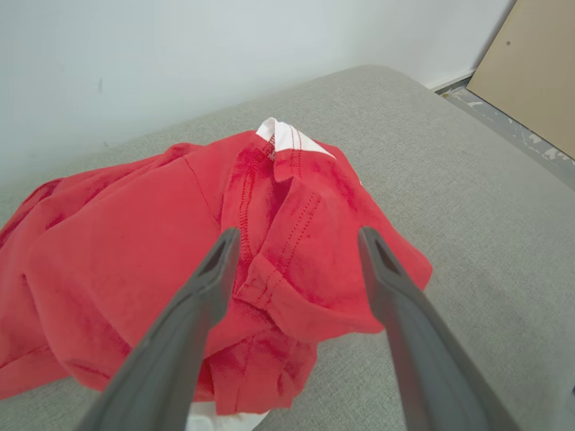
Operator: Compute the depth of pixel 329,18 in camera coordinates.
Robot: 581 millimeters
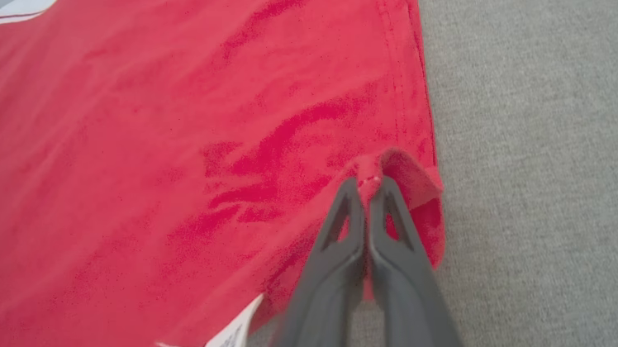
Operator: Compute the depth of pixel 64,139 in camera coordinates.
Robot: 271 millimeters
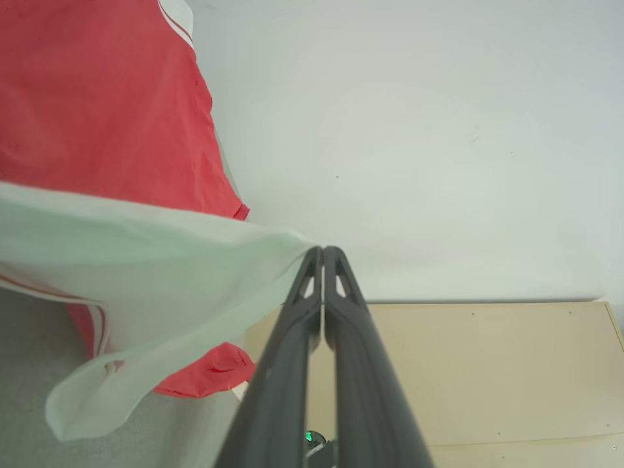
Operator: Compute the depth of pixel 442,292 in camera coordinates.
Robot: 1117 millimeters
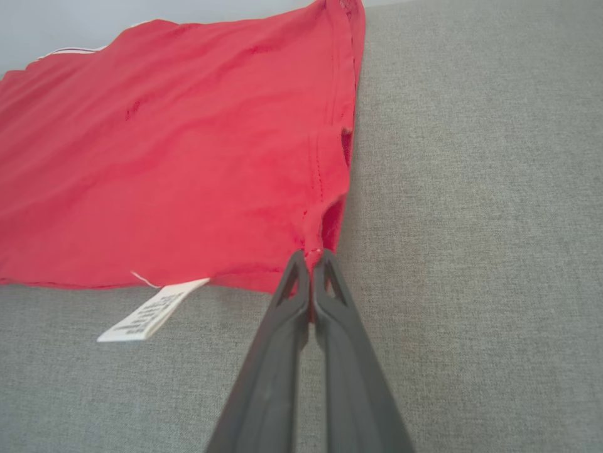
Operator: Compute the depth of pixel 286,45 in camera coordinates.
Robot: 288 millimeters
